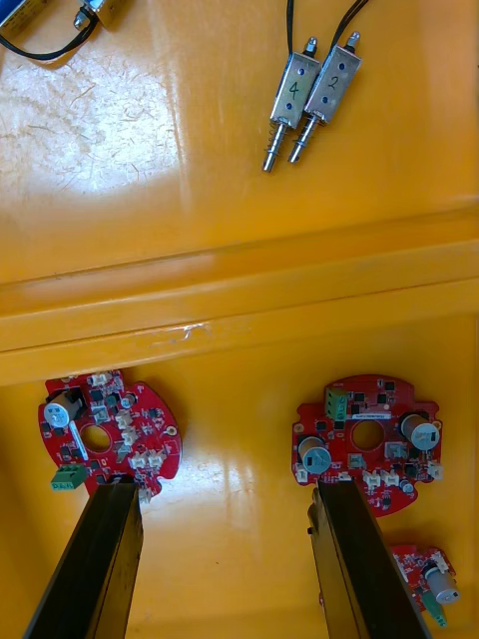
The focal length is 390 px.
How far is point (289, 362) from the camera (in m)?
0.231
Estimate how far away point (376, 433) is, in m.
0.239
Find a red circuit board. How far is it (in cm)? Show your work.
Location: (384, 400)
Edge pixels: (297, 408), (427, 465)
Apparent size = √((427 − 297)² + (465 − 408)²) = 142 px
Actual size ≈ 8.8 cm
Distance = focal length × actual size ÷ apparent size = 390 × 8.8 ÷ 142 = 24.2 cm
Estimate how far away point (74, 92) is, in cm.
19.3
